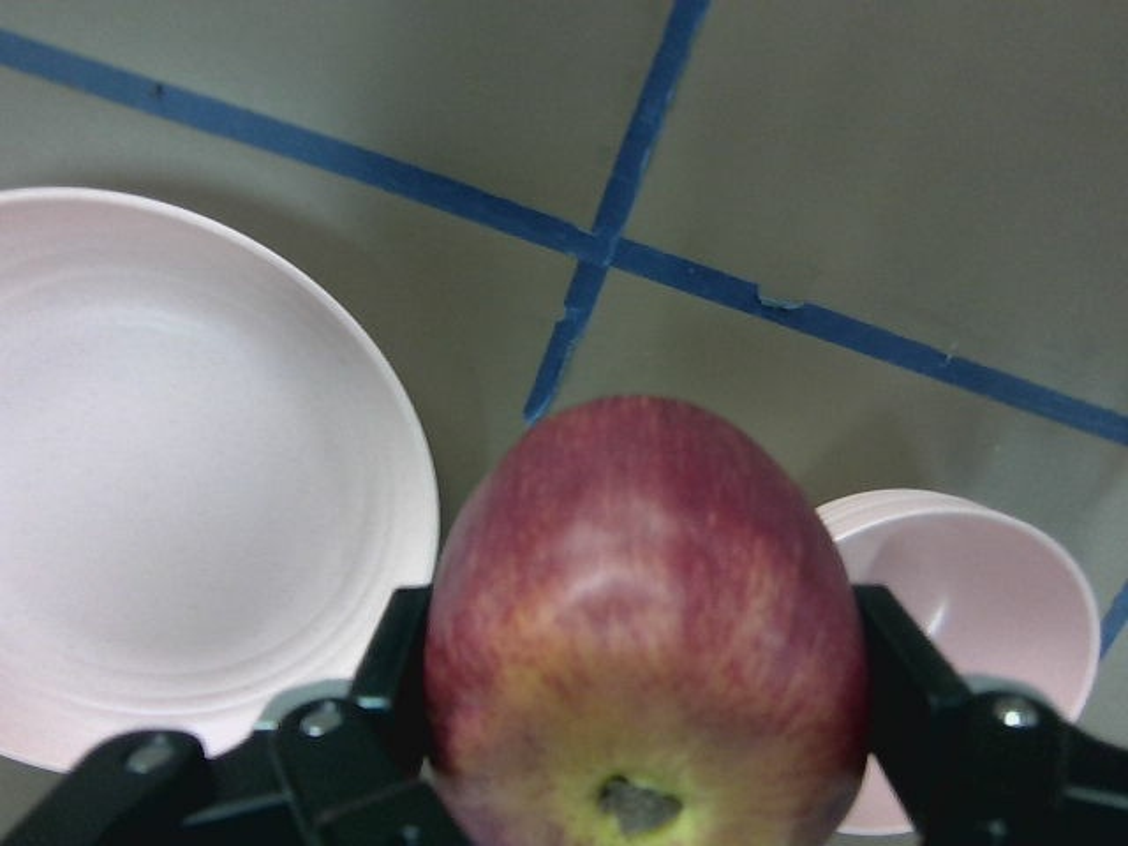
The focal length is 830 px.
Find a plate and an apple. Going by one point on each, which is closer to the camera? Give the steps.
Plate: pixel (221, 494), depth ≈ 27.7 cm
Apple: pixel (644, 656), depth ≈ 11.1 cm
Comparison: 11.1 < 27.7
Closer to the camera: apple
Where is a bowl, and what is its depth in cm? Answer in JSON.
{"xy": [993, 589], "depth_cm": 27.9}
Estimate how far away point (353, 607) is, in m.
0.286
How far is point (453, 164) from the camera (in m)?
0.253
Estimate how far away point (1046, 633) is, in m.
0.275
